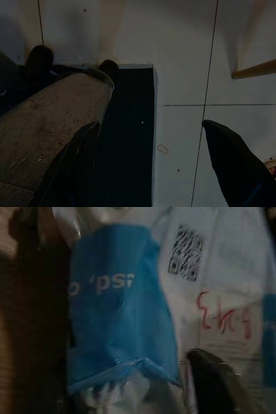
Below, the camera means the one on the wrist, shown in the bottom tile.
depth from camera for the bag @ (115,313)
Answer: 8.3 cm
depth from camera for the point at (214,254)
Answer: 14.5 cm
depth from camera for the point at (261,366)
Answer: 13.1 cm
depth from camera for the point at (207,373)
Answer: 9.5 cm
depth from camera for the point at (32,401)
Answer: 7.7 cm
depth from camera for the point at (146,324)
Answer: 9.2 cm
